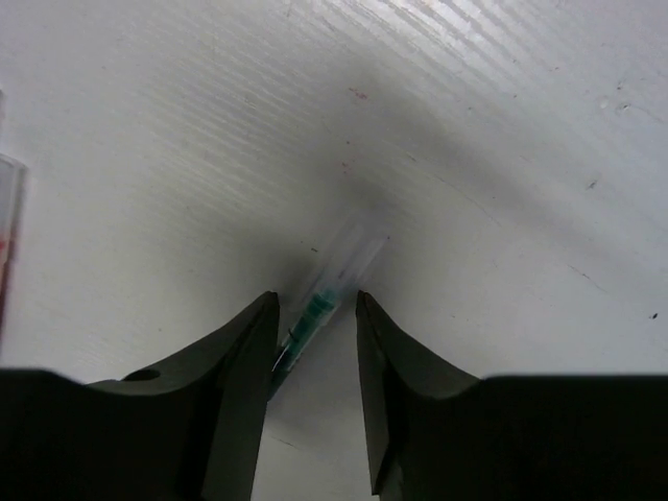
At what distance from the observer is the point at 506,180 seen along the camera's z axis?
127 millimetres

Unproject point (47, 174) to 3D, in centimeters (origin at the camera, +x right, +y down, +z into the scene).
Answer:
(-9.7, -2.8, 13.6)

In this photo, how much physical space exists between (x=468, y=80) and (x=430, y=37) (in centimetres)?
1.6

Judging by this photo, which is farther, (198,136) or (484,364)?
(484,364)

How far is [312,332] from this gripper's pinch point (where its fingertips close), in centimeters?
1.2

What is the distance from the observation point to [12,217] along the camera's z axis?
0.467ft

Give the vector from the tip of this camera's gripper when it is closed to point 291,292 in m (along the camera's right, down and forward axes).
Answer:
(-0.009, -0.003, 0.000)

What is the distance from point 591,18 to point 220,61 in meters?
0.102

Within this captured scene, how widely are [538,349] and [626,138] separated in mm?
78

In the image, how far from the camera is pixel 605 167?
0.123m

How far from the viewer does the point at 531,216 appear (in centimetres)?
13.2

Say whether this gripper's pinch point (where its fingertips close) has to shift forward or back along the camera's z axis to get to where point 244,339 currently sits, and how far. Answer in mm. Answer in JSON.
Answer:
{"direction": "back", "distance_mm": 50}

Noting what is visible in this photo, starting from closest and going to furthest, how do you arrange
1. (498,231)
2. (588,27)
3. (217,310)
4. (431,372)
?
(431,372) < (588,27) < (498,231) < (217,310)

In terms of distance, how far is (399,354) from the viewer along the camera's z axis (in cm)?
9.0

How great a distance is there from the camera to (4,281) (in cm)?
15.5

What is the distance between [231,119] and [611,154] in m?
0.115

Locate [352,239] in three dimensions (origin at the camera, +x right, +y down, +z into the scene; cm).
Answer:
(0.6, -0.6, 13.9)

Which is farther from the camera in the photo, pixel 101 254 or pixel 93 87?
pixel 101 254

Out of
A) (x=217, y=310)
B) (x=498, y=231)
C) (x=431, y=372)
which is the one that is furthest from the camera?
(x=217, y=310)

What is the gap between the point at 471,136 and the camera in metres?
0.122

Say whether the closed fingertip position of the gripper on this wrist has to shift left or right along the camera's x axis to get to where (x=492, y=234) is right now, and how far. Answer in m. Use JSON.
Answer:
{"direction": "right", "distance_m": 0.059}

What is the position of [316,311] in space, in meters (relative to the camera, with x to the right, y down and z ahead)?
(-0.006, 0.020, 0.149)

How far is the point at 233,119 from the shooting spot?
0.408 ft

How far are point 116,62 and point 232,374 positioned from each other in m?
0.099

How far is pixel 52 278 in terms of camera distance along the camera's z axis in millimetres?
154

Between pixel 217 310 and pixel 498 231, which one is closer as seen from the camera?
pixel 498 231

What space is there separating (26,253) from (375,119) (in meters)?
0.135
